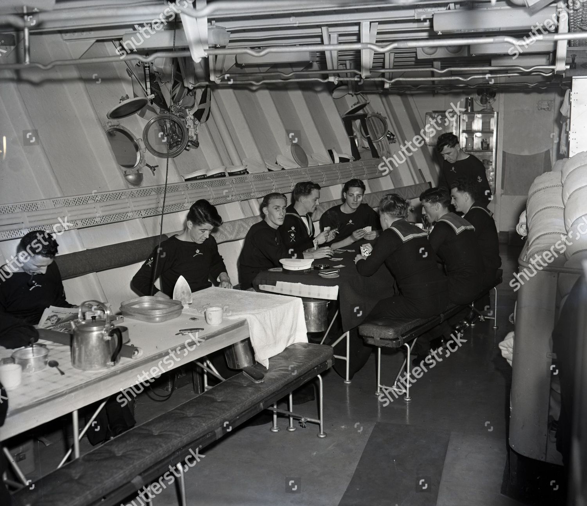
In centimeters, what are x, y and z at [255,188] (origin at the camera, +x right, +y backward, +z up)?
(-47, -755, 81)

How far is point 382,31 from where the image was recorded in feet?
18.7

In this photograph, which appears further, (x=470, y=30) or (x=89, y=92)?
(x=89, y=92)

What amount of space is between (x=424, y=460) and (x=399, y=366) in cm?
186

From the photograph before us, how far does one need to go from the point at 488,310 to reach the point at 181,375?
415cm

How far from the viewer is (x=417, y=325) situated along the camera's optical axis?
516cm

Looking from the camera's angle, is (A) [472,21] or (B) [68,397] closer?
(B) [68,397]

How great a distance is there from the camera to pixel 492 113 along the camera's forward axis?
12508mm

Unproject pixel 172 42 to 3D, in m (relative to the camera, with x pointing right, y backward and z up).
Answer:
(-1.12, -5.58, 1.96)

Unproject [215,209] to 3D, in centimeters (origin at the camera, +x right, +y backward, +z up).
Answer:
(-67, -512, 37)

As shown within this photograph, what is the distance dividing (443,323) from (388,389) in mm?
921

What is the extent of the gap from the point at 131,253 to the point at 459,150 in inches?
212

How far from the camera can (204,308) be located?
4.11m

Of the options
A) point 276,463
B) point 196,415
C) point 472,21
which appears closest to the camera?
point 196,415

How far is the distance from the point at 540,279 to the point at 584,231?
414 mm

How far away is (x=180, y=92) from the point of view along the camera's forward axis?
6.85 metres

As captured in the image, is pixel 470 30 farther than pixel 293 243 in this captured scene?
No

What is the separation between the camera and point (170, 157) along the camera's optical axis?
677cm

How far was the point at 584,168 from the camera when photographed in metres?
4.41

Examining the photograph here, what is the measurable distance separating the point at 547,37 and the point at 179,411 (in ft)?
10.4

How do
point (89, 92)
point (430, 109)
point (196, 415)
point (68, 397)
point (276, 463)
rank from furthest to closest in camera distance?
1. point (430, 109)
2. point (89, 92)
3. point (276, 463)
4. point (196, 415)
5. point (68, 397)

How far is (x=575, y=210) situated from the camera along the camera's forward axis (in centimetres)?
386

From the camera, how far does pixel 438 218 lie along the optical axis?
231 inches
